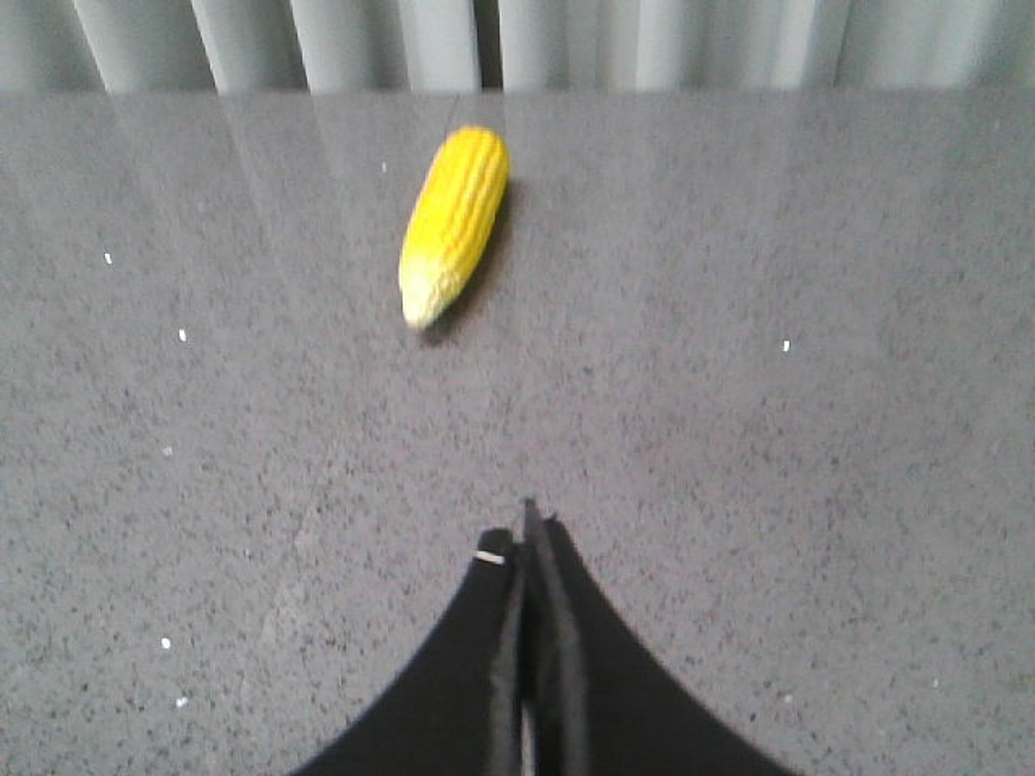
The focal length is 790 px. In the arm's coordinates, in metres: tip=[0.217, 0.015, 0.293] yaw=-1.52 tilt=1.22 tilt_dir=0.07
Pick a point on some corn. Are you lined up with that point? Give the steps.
Corn: at (458, 202)
Going straight down, the gripper lands: below the picture
Offset right in the picture ≈ -0.045 m
Offset up in the picture ≈ 0.351 m
Picture right, in the arm's axes = (cos(yaw), sin(yaw)) = (cos(-1.52), sin(-1.52)) = (0.051, -0.999)
Picture up, in the arm's axes = (-sin(yaw), cos(yaw)) = (0.999, 0.051)
Move = offset right × picture right + offset up × picture up = -0.045 × (0.051, -0.999) + 0.351 × (0.999, 0.051) = (0.348, 0.063) m
New position = tip + move = (0.217, 0.015) + (0.348, 0.063) = (0.565, 0.078) m
Length of the move = √(0.348² + 0.063²) = 0.354 m
Lined up (within 0.02 m)? 0.354 ≥ 0.02, so no
